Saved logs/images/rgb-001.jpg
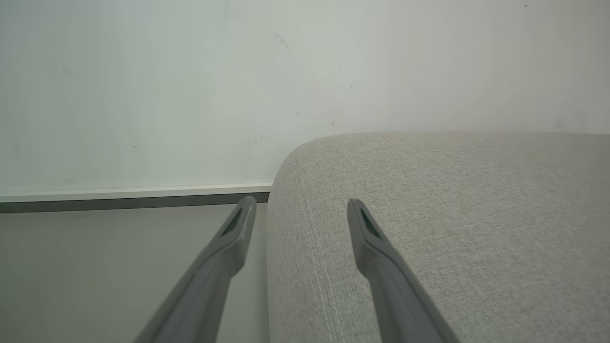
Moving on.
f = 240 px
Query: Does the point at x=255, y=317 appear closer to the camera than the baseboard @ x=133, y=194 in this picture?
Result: Yes.
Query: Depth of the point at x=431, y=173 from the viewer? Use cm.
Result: 24 centimeters.
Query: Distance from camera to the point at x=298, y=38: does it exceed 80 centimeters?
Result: No.
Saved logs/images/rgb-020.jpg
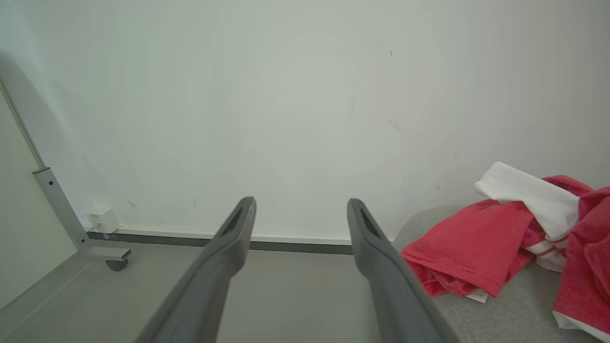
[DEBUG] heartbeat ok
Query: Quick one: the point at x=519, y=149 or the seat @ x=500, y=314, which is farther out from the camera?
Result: The point at x=519, y=149.
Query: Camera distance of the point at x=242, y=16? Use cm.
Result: 52 centimeters.
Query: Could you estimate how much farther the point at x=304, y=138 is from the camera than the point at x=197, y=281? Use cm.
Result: 56 centimeters.
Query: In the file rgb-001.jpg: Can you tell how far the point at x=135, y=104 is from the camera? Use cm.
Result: 48 centimeters.
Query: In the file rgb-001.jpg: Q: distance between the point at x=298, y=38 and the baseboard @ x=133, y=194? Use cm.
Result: 57 centimeters.
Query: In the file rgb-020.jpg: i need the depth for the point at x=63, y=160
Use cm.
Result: 80 centimeters.
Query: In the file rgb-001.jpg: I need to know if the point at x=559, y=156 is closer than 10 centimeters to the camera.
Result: No.
